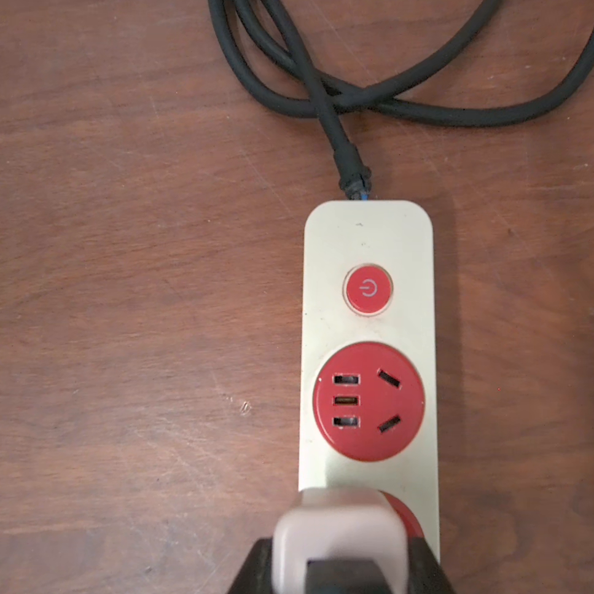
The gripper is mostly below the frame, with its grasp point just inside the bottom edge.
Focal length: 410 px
[request] Could you work out the full three-part move from my fingertips to the red switch, in centimeters? Spell it out.
[reply] One centimetre to the right, four centimetres up and seven centimetres forward
